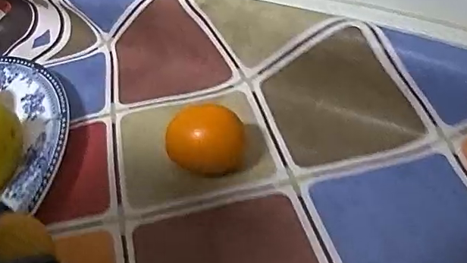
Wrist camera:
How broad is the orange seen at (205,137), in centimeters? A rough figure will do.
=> Probably around 4 centimeters.
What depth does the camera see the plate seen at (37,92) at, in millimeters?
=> Looks like 246 millimeters.
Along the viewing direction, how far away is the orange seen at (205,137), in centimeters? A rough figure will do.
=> Looks like 19 centimeters.
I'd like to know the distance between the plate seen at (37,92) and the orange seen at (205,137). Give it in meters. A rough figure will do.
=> roughly 0.13 meters
